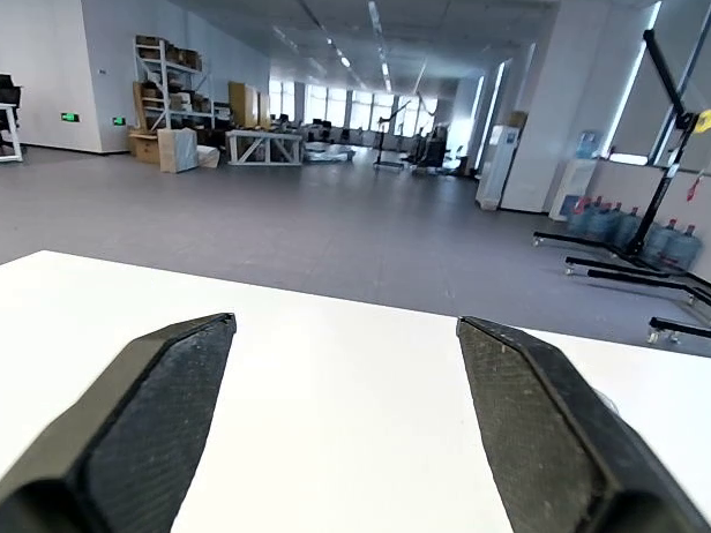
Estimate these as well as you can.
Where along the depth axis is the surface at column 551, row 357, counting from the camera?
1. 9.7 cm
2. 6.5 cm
2
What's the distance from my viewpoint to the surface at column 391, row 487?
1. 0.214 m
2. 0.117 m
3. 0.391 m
1
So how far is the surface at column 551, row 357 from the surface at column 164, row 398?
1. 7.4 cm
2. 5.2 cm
1
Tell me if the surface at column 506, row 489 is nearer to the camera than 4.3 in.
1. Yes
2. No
1
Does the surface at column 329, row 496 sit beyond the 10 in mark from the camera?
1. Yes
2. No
2
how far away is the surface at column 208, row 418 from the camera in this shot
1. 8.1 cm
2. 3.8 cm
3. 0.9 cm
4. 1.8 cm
1
